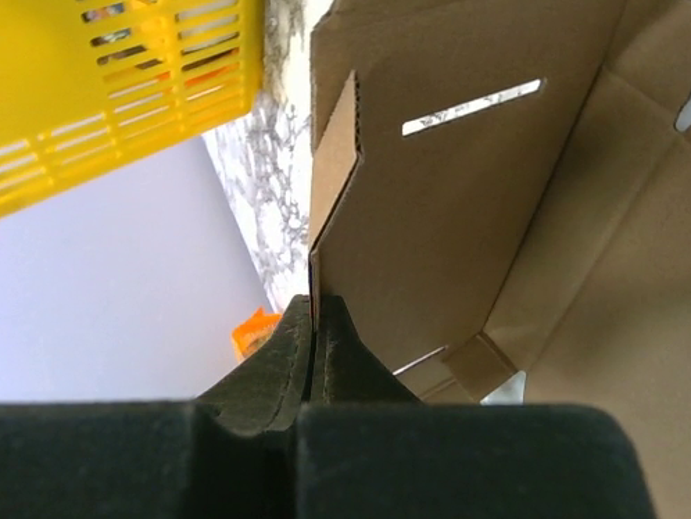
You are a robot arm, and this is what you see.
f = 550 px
[request] Do you think the surface at 27,367 or the cardboard located at 479,208 is closer to the camera? Use a full sentence.
[reply] In the comparison between the surface at 27,367 and the cardboard located at 479,208, the closer to the camera is the cardboard located at 479,208.
[request] Do you think the surface at 36,160 or the surface at 126,346 is closer to the camera? Use a full sentence.
[reply] In the comparison between the surface at 36,160 and the surface at 126,346, the closer to the camera is the surface at 36,160.
[request] Do you think the surface at 71,20 or the surface at 526,179 is closer to the camera? Use a full sentence.
[reply] In the comparison between the surface at 71,20 and the surface at 526,179, the closer to the camera is the surface at 526,179.
[request] Estimate, in the real 3D scene, the distance from the surface at 27,367 to the cardboard located at 479,208. Use a full sentence.
[reply] The surface at 27,367 and the cardboard located at 479,208 are 72.1 centimetres apart.
[request] Guess how far the surface at 479,240 is from the lens. Use a full sentence.
[reply] The estimated depth of the surface at 479,240 from the camera is 17.1 centimetres.
[request] Need depth of the surface at 597,237 from the camera. Use a full sentence.
[reply] Looking through the camera, the surface at 597,237 is about 15.5 centimetres away.
[request] How much distance lies between the surface at 36,160 and the surface at 597,237, point to point? Use a full sentence.
[reply] The distance separating the surface at 36,160 and the surface at 597,237 is roughly 34.8 centimetres.
